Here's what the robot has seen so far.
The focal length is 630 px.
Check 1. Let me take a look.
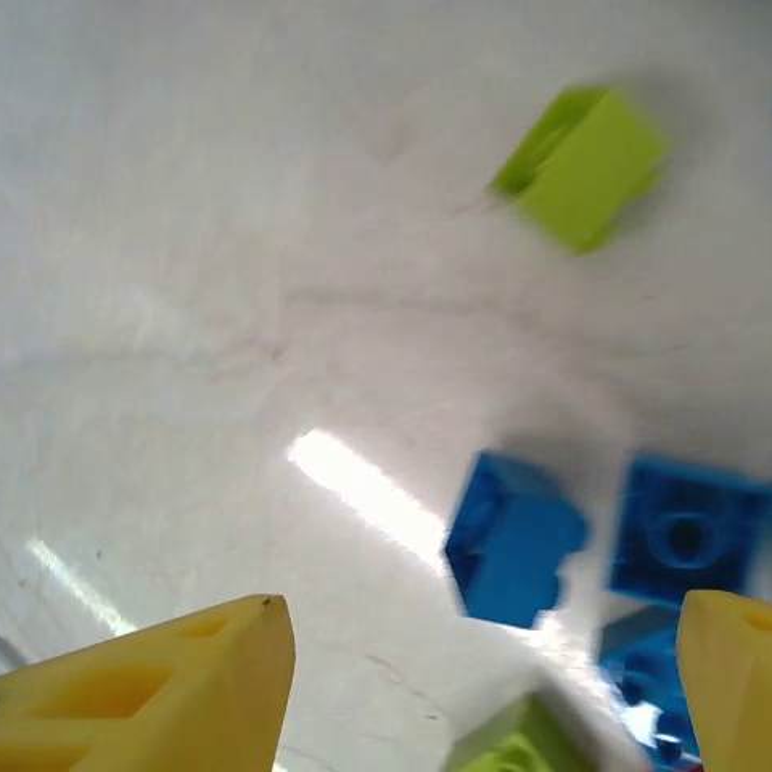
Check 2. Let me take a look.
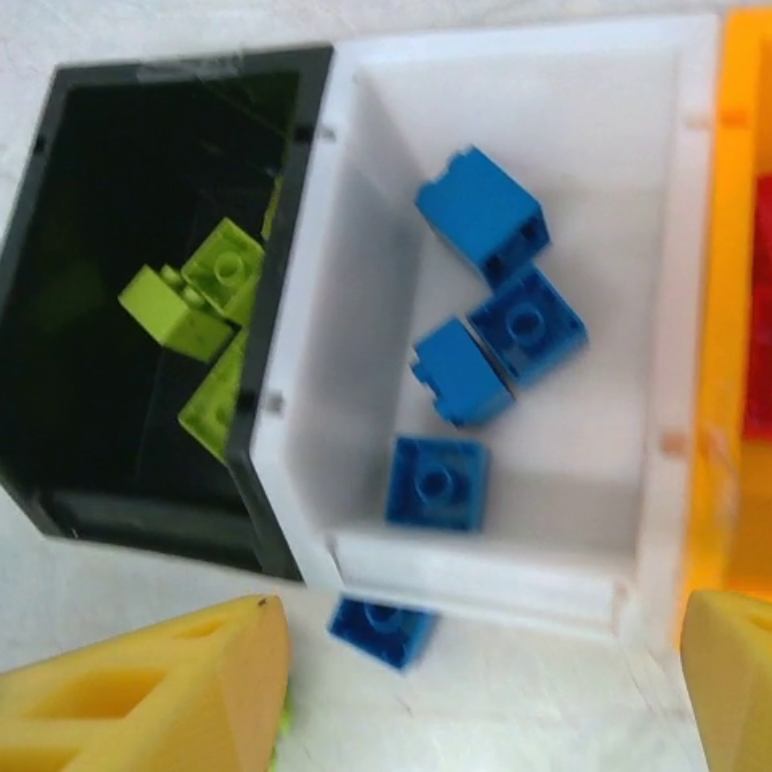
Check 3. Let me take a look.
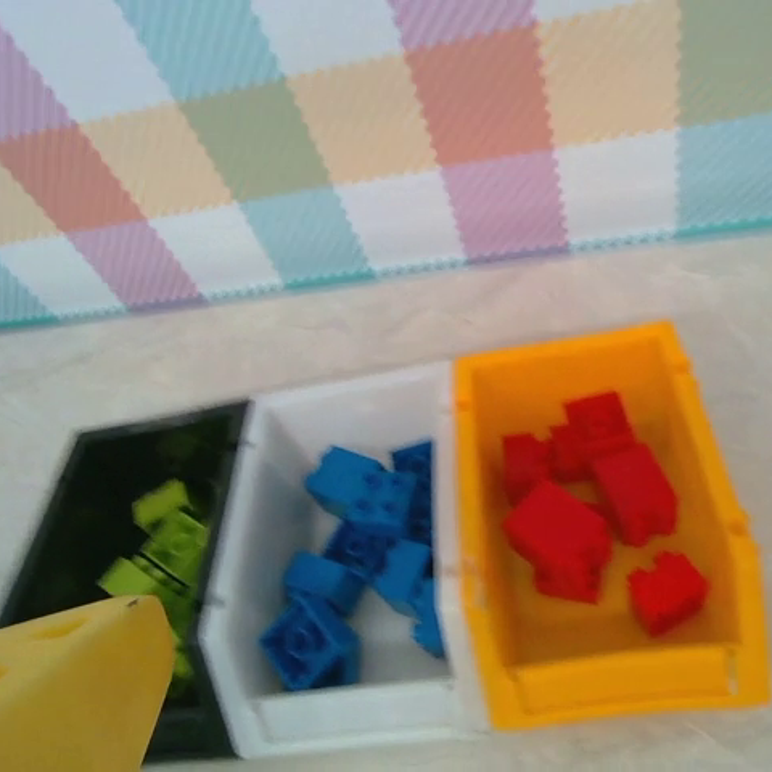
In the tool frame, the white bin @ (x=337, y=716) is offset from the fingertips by 6.4 cm to the left, 18.7 cm down and 12.2 cm forward.
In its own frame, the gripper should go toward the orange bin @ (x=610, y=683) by 5.6 cm to the right and 15.9 cm down.
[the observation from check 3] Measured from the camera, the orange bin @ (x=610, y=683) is 26.8 cm away.
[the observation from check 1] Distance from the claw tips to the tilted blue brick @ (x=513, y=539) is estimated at 5.0 cm.
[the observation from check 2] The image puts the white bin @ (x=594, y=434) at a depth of 23.6 cm.
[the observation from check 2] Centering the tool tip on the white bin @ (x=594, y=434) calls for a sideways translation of 4.3 cm to the right.
